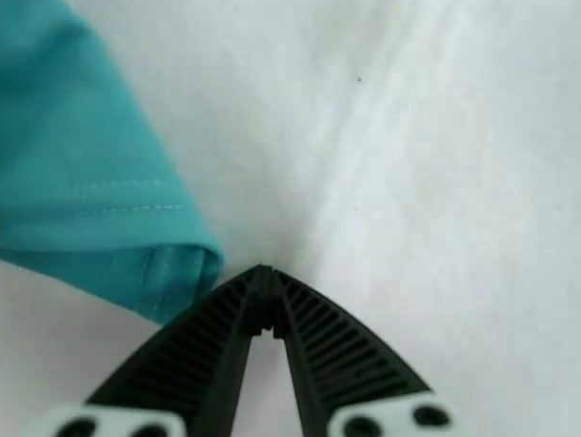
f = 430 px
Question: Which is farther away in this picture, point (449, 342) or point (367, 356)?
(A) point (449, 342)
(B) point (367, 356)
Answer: A

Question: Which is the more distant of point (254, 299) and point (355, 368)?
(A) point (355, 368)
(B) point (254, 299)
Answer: B

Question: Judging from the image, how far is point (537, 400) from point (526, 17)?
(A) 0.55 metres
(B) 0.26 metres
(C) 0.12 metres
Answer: C

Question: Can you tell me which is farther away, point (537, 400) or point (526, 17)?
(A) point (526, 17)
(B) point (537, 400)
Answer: B

